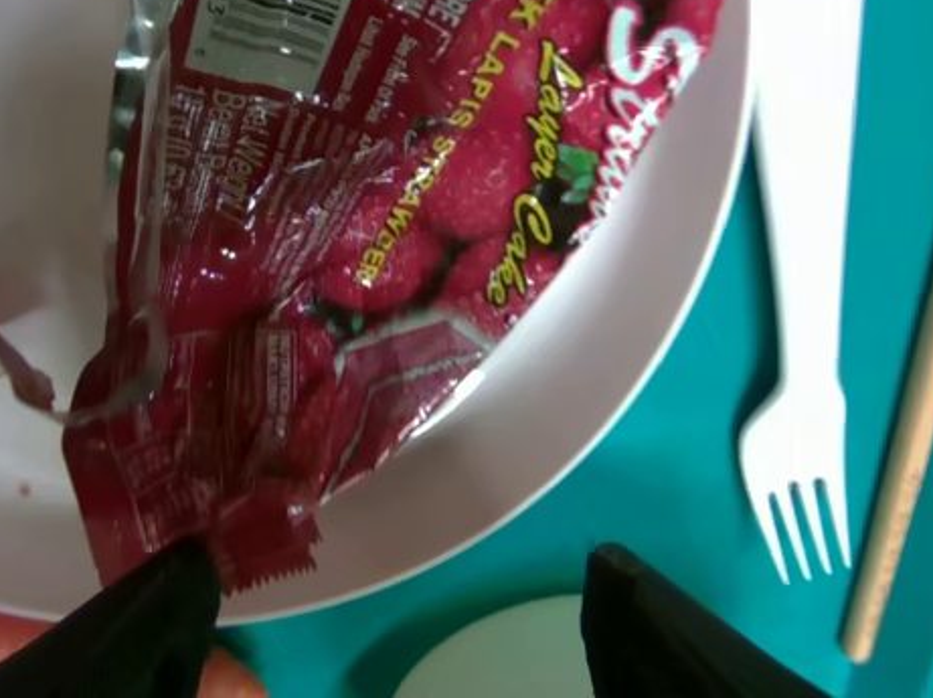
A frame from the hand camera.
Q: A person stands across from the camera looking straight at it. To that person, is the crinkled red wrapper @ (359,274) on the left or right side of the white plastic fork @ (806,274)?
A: Right.
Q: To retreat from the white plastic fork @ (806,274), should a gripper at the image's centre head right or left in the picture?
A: Left.
